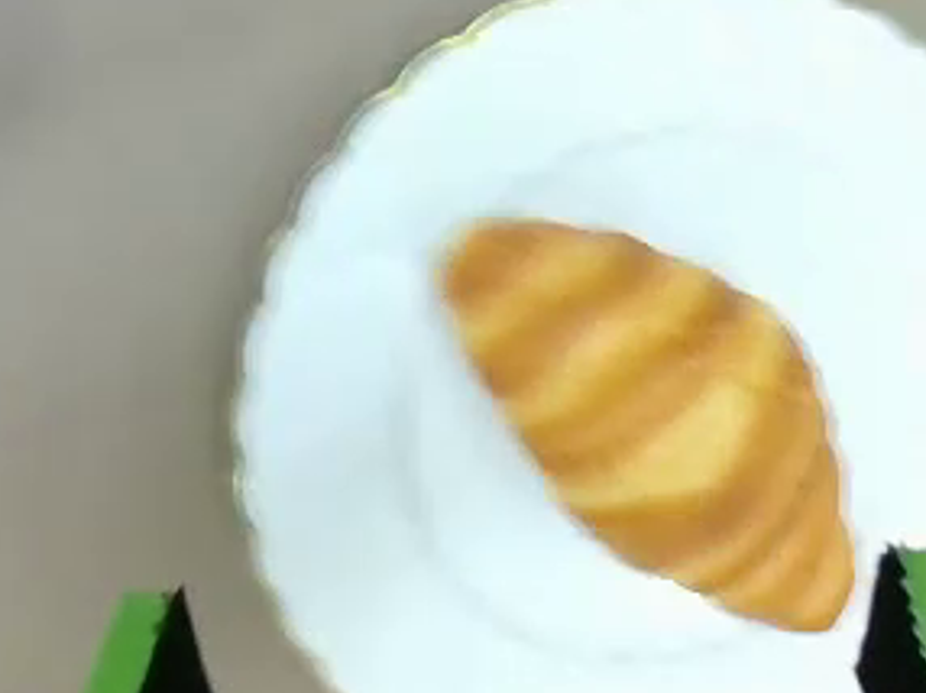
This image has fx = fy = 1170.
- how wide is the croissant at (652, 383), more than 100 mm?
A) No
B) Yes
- A
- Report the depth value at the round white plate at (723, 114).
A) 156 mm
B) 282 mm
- B
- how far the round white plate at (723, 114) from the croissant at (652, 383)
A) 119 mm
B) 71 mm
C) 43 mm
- B
